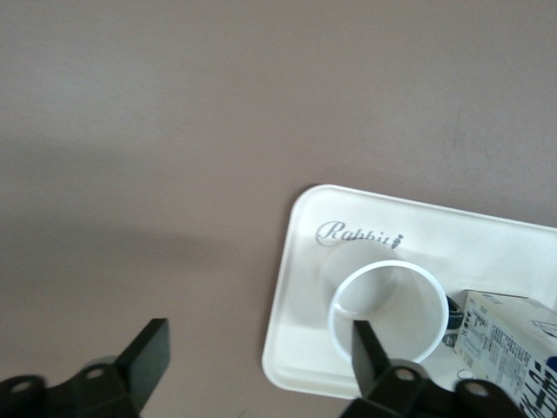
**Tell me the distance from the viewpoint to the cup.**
13.4 in

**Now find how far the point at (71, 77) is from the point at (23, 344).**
10.8 in

